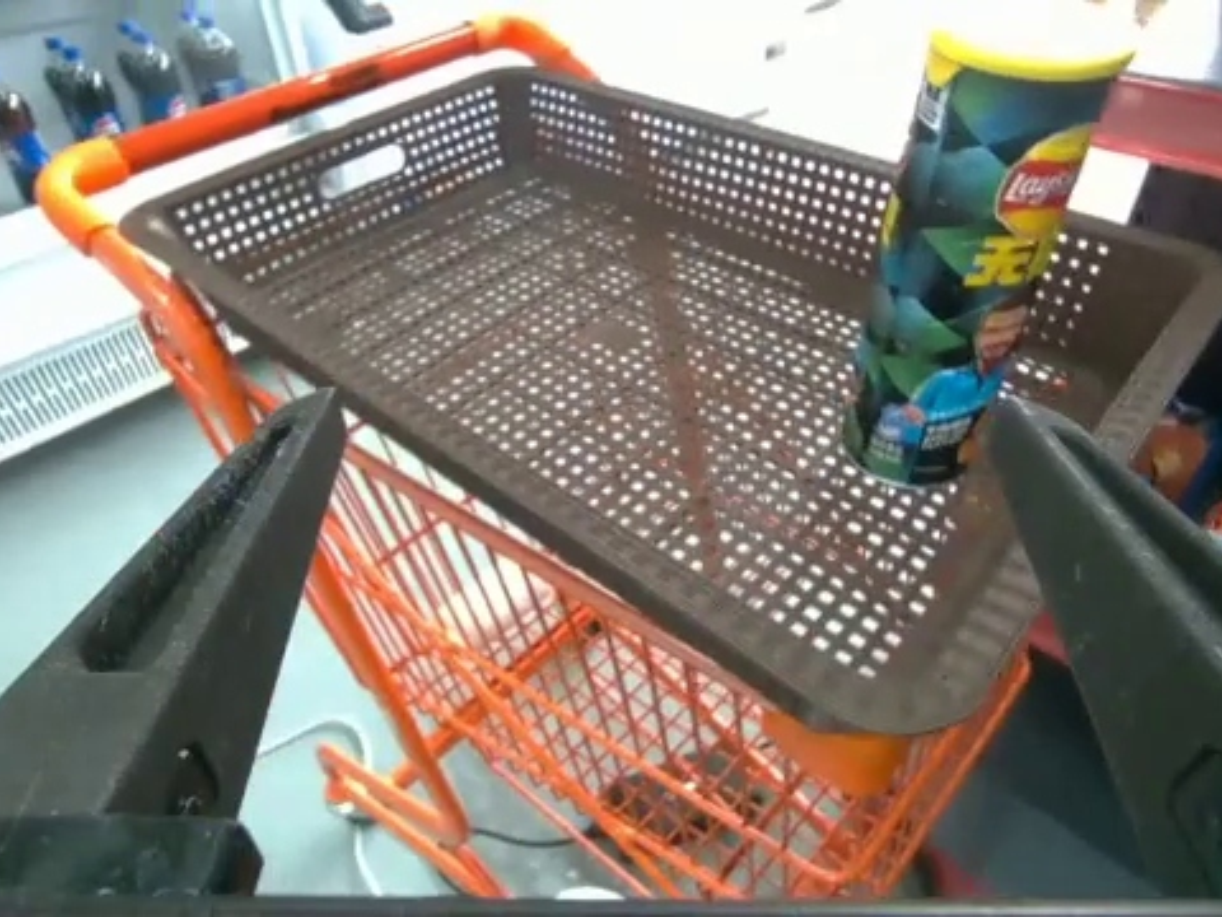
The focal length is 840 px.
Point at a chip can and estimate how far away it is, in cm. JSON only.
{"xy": [1011, 100], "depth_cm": 27.7}
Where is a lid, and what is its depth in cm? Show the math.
Location: (1034, 39)
Edge pixels: (933, 40), (1136, 40)
Size in the image = 1136 - 933 = 203 px
True size ≈ 6.3 cm
Distance = focal length × true size / size in the image = 840 × 6.3 / 203 = 26.1 cm
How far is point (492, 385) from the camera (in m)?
0.48
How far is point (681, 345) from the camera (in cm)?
50.1
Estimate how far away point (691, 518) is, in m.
0.40
